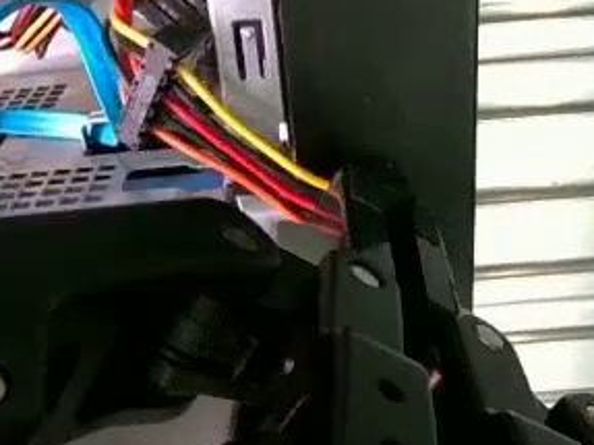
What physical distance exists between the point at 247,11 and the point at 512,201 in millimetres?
243

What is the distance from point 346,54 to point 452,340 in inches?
2.46

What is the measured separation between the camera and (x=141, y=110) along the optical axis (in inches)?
6.43

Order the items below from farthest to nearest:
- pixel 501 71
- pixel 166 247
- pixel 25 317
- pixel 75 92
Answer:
pixel 501 71, pixel 75 92, pixel 166 247, pixel 25 317

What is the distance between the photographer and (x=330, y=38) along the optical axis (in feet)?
0.510

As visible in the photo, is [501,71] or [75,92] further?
[501,71]

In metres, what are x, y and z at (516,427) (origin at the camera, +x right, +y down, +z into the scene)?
(0.027, 0.025, 0.098)

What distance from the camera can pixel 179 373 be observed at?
110mm

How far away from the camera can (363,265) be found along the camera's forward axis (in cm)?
12.3

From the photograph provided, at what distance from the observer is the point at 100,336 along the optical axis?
98 millimetres

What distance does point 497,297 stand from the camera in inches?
15.62

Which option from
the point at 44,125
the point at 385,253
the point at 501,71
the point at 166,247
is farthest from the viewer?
the point at 501,71

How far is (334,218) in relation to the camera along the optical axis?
0.151 m

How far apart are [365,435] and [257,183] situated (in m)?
0.089

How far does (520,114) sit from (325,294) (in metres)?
0.263

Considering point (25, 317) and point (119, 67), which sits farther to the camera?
point (119, 67)

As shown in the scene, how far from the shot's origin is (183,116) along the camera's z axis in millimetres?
162

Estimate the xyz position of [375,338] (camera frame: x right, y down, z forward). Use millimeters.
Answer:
(10, 15, 105)

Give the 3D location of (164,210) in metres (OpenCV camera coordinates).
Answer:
(-0.018, -0.002, 0.111)

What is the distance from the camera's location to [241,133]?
16.1 centimetres

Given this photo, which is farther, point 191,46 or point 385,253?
point 191,46
